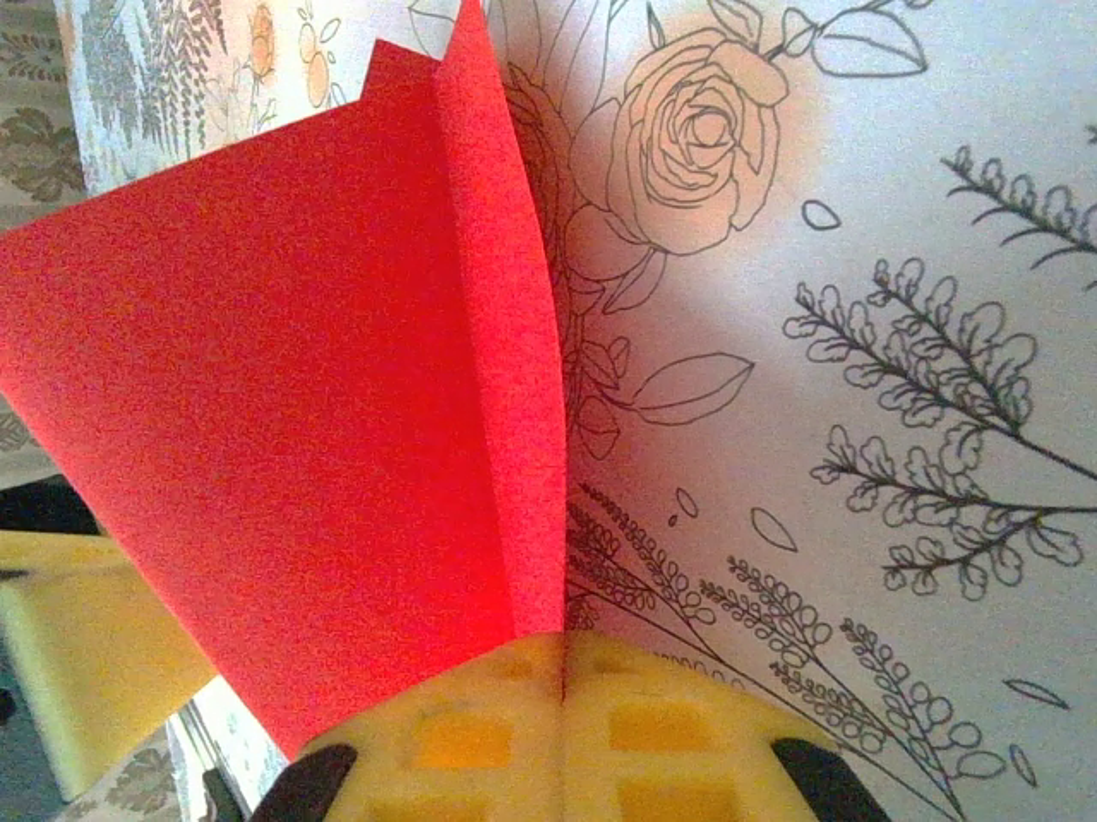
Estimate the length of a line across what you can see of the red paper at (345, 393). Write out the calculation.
Physical size: about 7.3 cm
Edge pixels: (94, 510), (550, 298)
Apparent size = sqrt((550 - 94)^2 + (510 - 298)^2) = 503 px
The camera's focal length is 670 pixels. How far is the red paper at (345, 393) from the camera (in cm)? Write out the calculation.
Depth = focal length * physical size / apparent size = 670 * 7.3 / 503 = 9.7 cm
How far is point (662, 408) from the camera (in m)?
0.092
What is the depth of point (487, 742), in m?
0.071
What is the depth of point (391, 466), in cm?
11.0
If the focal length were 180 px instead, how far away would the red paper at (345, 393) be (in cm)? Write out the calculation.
Depth = focal length * physical size / apparent size = 180 * 7.3 / 503 = 2.6 cm
